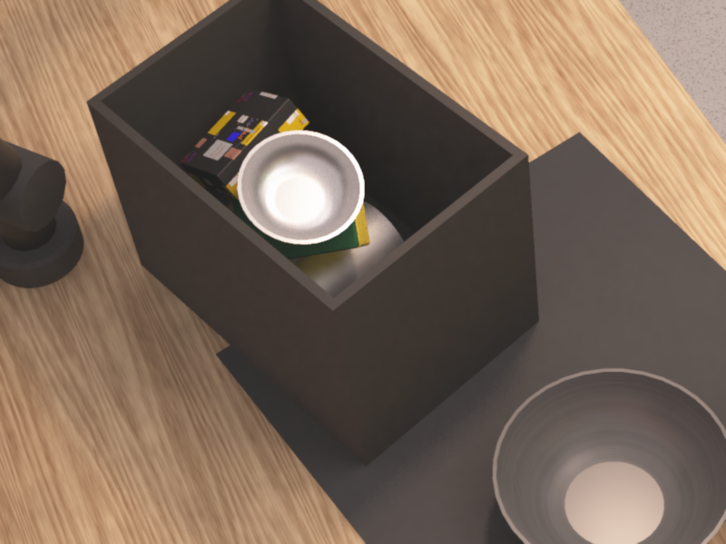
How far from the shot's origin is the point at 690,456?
1.528 m

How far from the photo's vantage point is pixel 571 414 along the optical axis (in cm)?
155.4

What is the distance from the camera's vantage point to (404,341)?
4.934 ft

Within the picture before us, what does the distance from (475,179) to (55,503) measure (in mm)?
435

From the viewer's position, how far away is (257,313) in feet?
5.086

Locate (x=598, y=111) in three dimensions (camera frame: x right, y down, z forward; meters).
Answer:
(0.216, -0.147, 1.781)

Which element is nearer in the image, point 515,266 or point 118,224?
point 515,266

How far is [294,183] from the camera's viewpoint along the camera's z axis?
5.129 feet

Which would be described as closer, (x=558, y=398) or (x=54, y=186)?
(x=558, y=398)

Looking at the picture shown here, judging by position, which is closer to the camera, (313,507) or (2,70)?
(313,507)

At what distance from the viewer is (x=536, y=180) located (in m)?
1.738

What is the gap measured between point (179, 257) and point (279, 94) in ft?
0.616

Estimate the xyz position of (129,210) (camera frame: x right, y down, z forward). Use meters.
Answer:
(-0.199, -0.052, 1.653)

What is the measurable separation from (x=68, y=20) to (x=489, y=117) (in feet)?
1.461

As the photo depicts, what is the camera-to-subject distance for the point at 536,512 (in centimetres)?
152.1

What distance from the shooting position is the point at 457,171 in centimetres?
156.8

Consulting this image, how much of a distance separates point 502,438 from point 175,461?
0.920 ft
